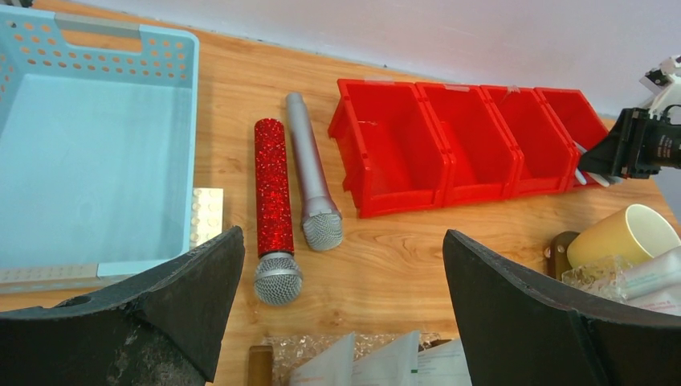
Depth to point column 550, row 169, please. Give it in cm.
56.1 cm.

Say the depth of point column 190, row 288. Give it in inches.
3.8 in.

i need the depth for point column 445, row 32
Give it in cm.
59.4 cm.

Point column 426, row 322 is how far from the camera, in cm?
41.4 cm.

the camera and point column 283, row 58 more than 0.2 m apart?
Yes.

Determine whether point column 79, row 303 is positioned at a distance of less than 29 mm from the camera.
No.

